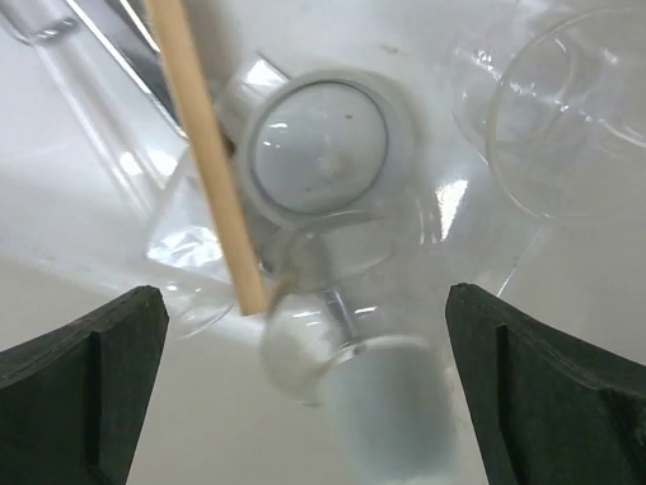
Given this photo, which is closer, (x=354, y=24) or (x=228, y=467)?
(x=354, y=24)

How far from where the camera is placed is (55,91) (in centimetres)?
20.7

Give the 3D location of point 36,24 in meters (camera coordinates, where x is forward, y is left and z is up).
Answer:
(0.195, 0.114, 0.087)

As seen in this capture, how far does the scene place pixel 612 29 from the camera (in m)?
0.182

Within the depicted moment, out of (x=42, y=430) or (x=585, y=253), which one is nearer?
(x=42, y=430)

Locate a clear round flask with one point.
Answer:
(323, 157)

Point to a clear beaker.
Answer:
(590, 99)

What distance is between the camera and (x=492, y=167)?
0.683 feet

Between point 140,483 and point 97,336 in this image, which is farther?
point 140,483

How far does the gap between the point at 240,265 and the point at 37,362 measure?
11.1cm

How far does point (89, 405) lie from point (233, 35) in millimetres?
145

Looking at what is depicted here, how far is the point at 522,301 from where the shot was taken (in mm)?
236

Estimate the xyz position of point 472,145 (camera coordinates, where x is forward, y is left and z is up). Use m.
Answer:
(0.205, -0.062, 0.040)

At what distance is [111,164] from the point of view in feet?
0.723

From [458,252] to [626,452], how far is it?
0.550ft

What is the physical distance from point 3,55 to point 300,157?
0.424 ft

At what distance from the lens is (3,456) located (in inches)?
2.99

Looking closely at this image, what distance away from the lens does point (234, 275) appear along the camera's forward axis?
0.200m

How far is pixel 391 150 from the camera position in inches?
8.20
